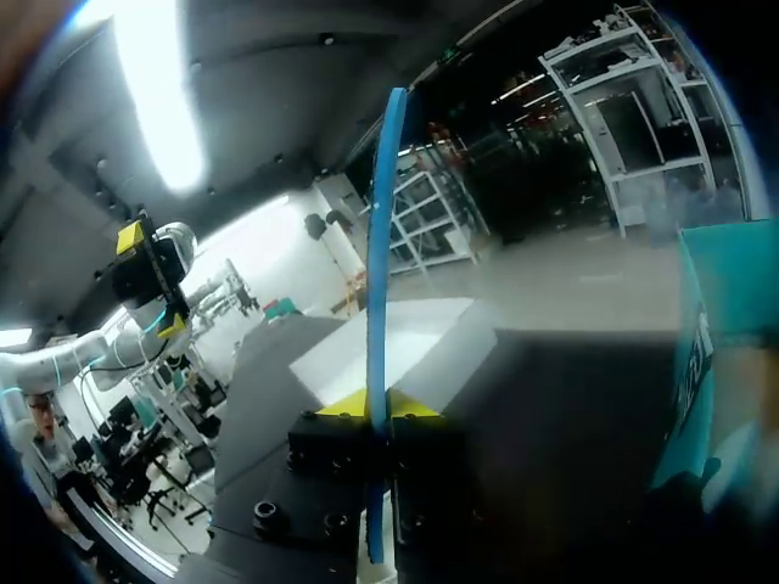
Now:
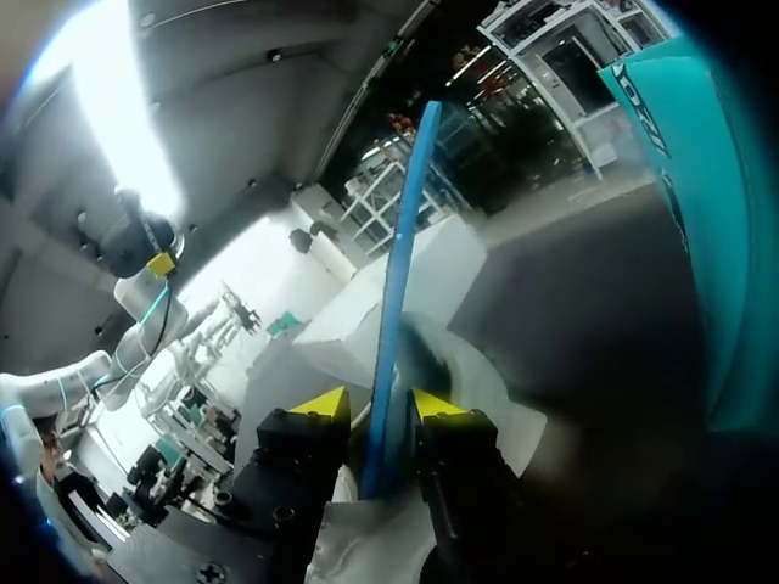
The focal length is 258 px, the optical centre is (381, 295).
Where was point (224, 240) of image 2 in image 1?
[239, 210]
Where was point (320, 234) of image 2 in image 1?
[335, 223]
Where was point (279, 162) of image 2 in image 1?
[309, 144]
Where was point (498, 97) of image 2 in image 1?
[541, 127]
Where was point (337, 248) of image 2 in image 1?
[349, 241]
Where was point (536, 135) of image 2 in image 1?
[570, 176]
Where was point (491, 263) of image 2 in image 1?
[498, 351]
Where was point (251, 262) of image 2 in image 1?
[262, 237]
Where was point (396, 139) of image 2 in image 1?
[429, 145]
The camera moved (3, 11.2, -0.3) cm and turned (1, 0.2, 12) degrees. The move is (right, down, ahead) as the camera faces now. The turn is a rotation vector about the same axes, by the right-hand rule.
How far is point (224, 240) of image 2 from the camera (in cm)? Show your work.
Match in image 1: (239, 210)
Lens distortion: too large to triangulate
Estimated depth: about 412.0 cm
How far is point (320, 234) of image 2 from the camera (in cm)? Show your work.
Match in image 1: (335, 223)
Lens distortion: small
Corrected for the turn = (335, 223) rotated by (-1, -0.2, -12) degrees = (321, 239)
Disparity in y = 239 - 234 = 5 px, too small to triangulate
Estimated depth: about 501.0 cm
